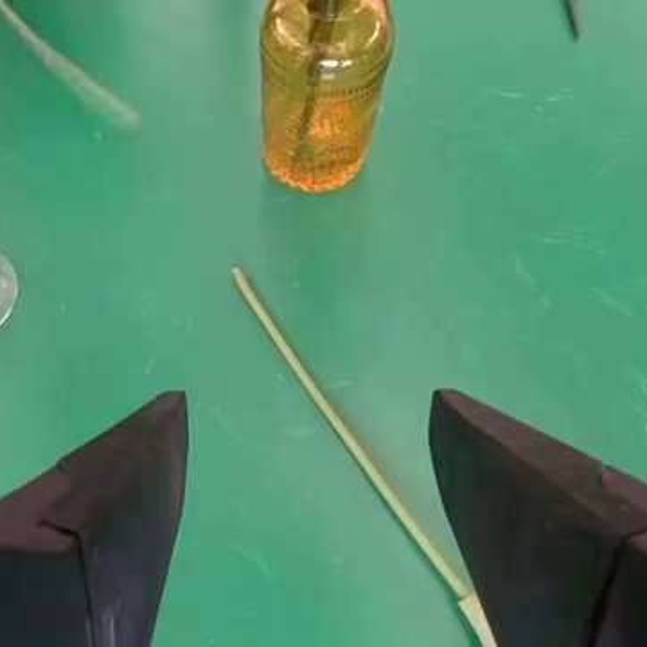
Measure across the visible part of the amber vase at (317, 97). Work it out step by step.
True size ≈ 6.1 cm
Endpoints: (261, 97), (380, 97)
Size in pixels = 380 - 261 = 119 px
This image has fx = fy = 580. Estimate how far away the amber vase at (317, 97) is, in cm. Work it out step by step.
Distance from the camera = focal length × true size / size in pixels = 580 × 6.1 / 119 = 29.7 cm
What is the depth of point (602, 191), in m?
0.34
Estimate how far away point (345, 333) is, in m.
0.31
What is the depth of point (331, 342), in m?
0.31
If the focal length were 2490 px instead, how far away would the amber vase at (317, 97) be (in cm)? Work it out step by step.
Distance from the camera = focal length × true size / size in pixels = 2490 × 6.1 / 119 = 127.6 cm
